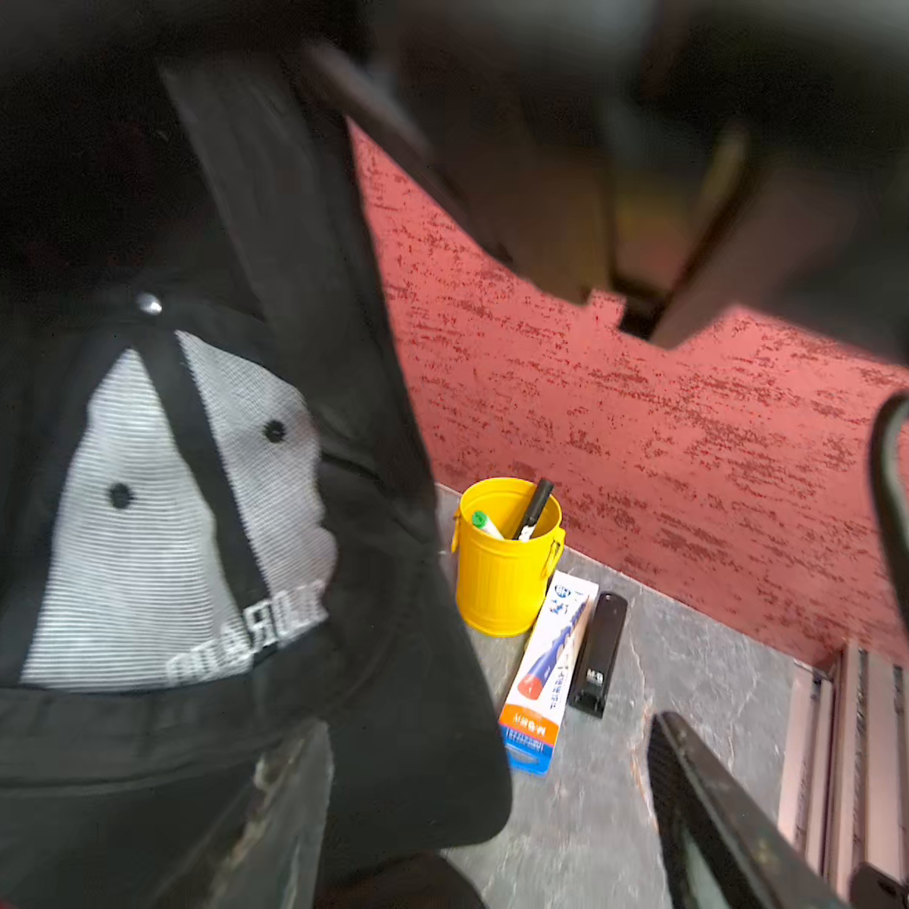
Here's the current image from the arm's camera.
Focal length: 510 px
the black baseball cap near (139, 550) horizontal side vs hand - Left
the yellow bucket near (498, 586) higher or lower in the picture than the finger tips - Higher
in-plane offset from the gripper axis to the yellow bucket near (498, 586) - 9 millimeters right; 233 millimeters down
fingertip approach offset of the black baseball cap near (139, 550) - 98 millimeters
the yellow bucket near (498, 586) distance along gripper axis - 310 millimeters
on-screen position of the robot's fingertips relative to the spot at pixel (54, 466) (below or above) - Below
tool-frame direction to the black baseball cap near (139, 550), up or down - Down
